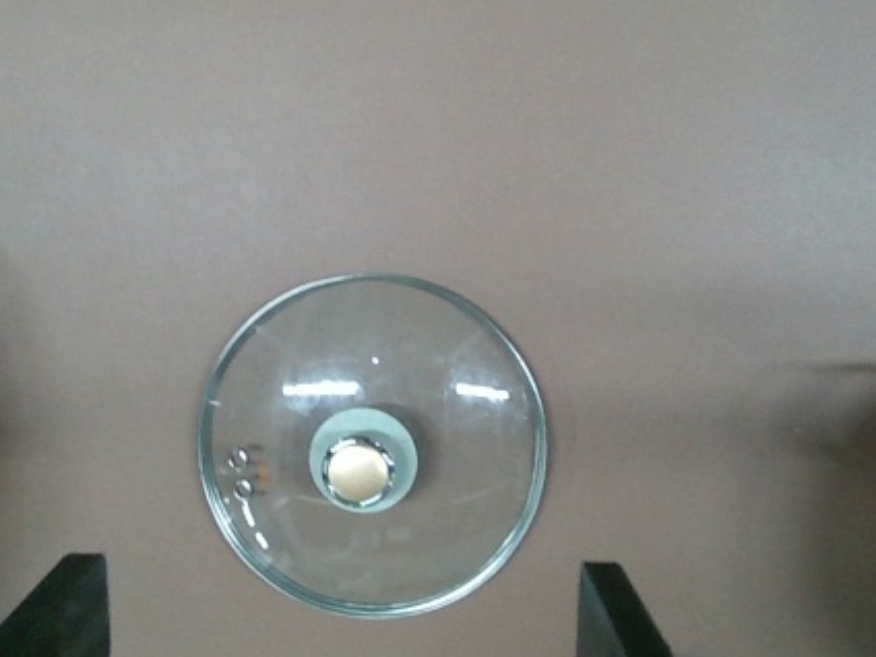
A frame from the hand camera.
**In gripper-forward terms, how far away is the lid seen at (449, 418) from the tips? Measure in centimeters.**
About 38.5cm

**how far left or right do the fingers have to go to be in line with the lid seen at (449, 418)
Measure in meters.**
0.047m to the right

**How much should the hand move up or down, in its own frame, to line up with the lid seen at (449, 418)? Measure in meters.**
0.052m down

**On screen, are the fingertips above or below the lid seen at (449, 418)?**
Below

